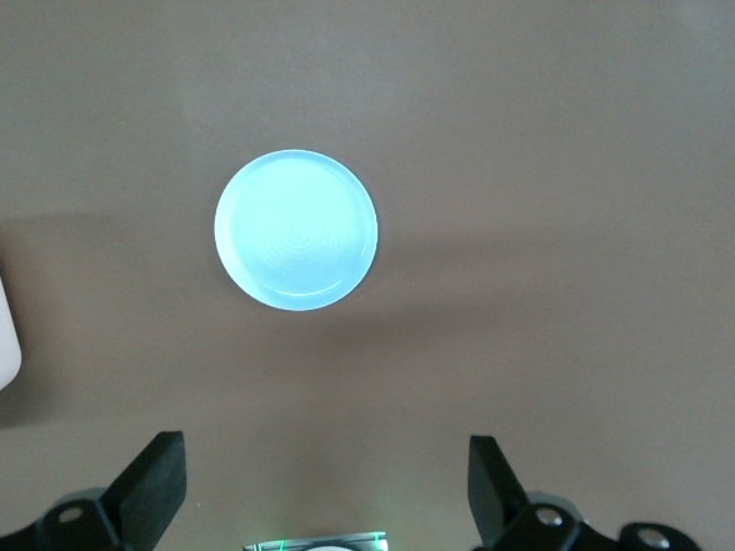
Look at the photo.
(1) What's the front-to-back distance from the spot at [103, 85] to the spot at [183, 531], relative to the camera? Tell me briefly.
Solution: Just about 5.5 inches.
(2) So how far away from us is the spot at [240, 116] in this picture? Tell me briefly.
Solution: Maybe 20.9 inches.
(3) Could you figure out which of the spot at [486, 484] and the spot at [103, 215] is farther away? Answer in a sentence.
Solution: It's the spot at [103, 215].
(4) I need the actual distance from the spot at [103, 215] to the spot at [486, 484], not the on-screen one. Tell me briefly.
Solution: Close to 21.8 inches.
